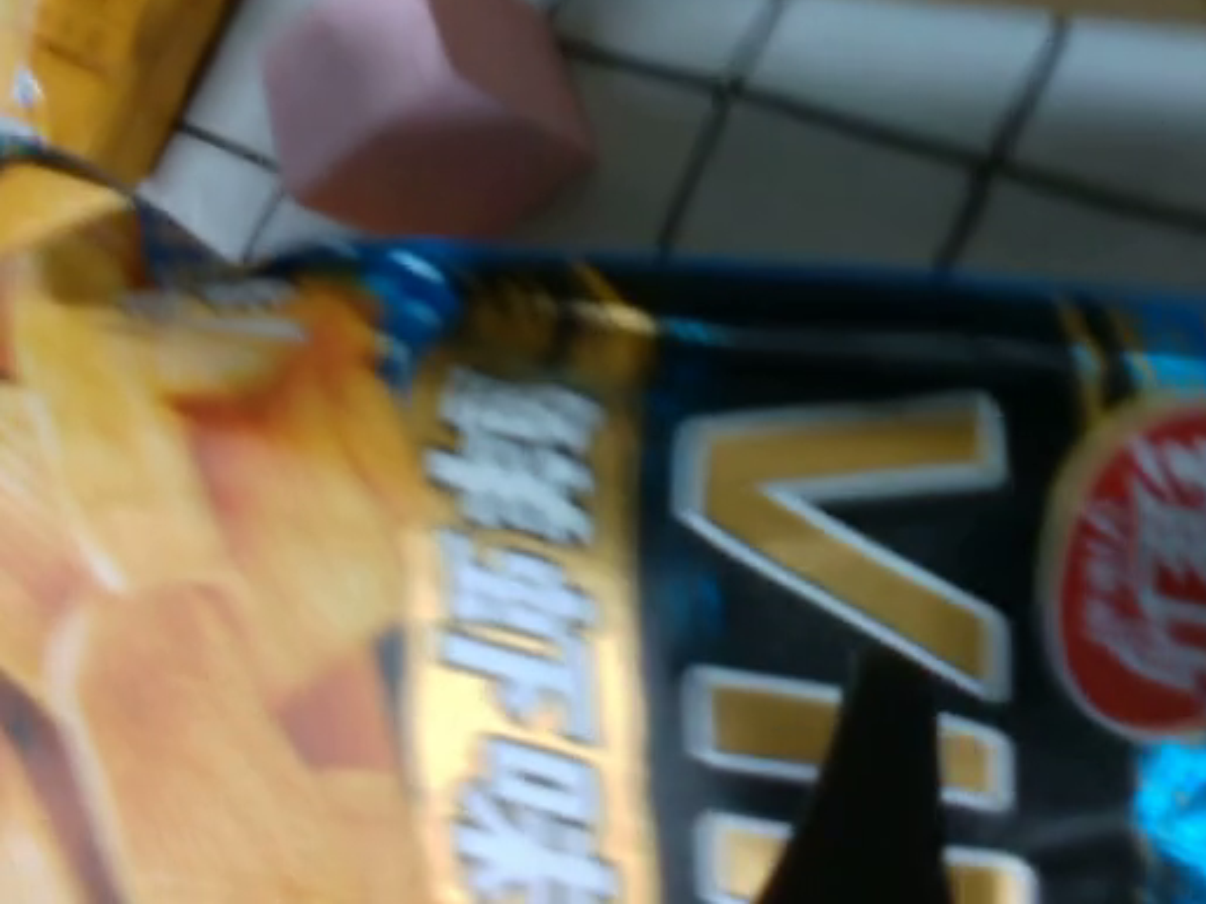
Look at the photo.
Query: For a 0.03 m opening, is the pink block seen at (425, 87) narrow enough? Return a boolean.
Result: False
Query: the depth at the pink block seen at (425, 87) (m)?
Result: 0.210 m.
